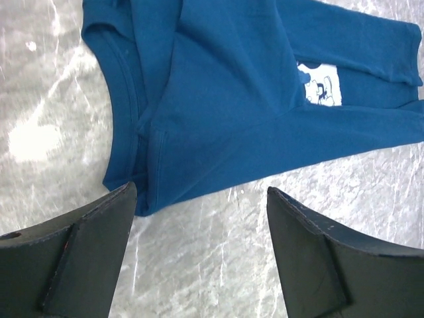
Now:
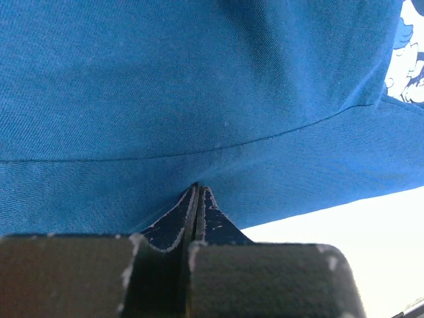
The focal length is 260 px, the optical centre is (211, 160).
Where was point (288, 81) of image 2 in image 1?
[263, 98]
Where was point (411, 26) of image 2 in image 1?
[308, 73]
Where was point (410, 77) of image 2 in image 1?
[318, 95]
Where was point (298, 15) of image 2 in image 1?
[259, 74]
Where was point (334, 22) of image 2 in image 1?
[273, 75]
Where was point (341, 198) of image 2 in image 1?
[309, 160]
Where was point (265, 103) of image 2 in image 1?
[256, 109]
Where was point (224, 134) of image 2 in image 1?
[243, 123]
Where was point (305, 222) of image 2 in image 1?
[294, 178]
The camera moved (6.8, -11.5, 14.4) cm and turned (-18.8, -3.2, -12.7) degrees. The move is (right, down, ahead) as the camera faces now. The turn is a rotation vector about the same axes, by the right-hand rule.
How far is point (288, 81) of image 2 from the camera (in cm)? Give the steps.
Same point in image 1: (263, 98)
Lens distortion: small
Without the rotation = (263, 98) rotated by (18.8, 3.2, 12.7) degrees = (312, 13)
Disparity in y = 13 - 81 = -68 px
Pixels from centre = 13 - 160 = -147 px
Depth = (focal length × move down - pixels from centre × move ahead) / disparity = (260 × (-11.5) - (-147) × 14.4) / (-68) = (-2990 - (-2116.8)) / (-68) = -873.2 / (-68) = 12.8 cm
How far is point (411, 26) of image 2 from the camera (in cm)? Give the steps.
Same point in image 1: (308, 73)
Lens distortion: small
Without the rotation = (308, 73) rotated by (18.8, 3.2, 12.7) degrees = (375, -9)
Disparity in x = 375 - 411 = -36 px
Pixels from centre = 375 - 211 = 164 px
Depth = (focal length × move right - pixels from centre × move ahead) / disparity = (260 × 6.8 - 164 × 14.4) / (-36) = (1768 - 2361.6) / (-36) = -593.6 / (-36) = 16.5 cm
